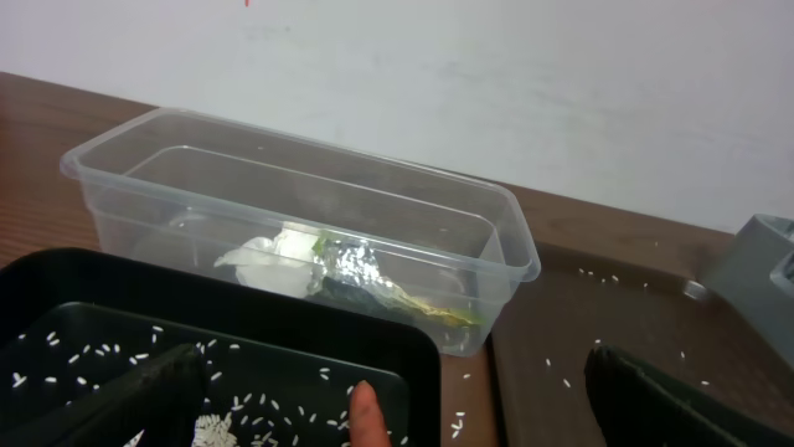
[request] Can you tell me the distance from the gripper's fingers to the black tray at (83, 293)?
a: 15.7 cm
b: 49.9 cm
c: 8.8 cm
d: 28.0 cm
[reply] d
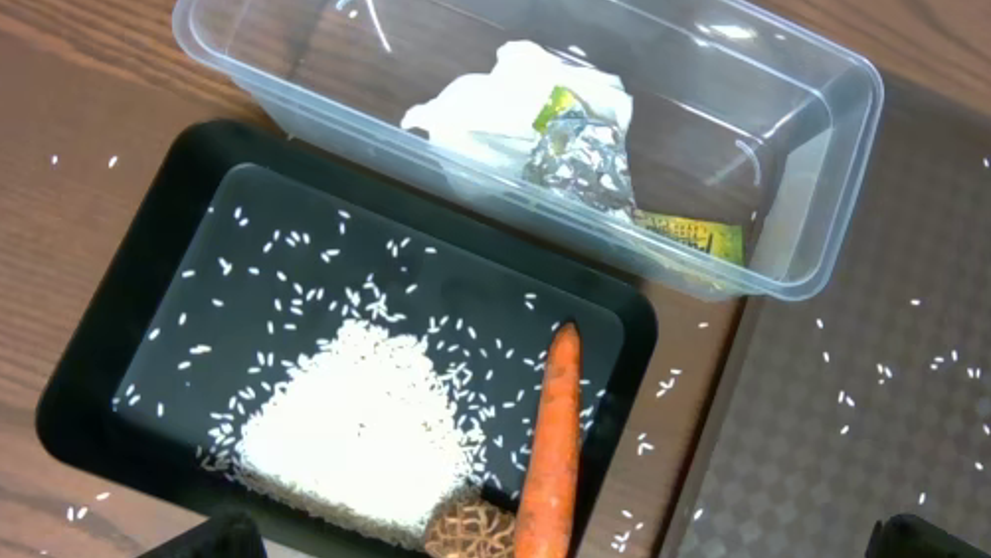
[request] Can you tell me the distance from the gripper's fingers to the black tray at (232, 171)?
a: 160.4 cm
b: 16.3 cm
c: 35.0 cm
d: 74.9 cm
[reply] c
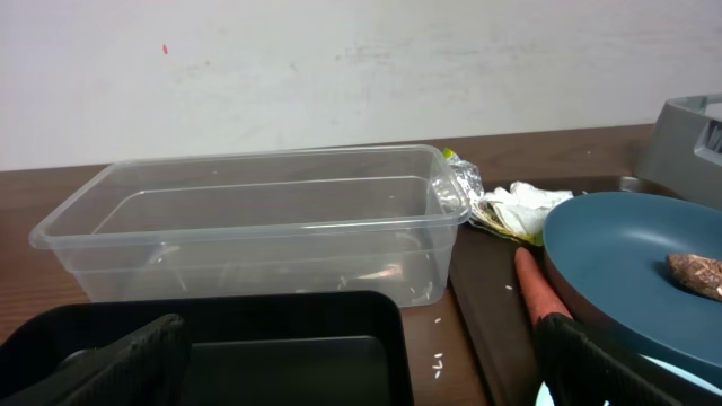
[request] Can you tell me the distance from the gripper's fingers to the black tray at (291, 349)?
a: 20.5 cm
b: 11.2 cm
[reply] a
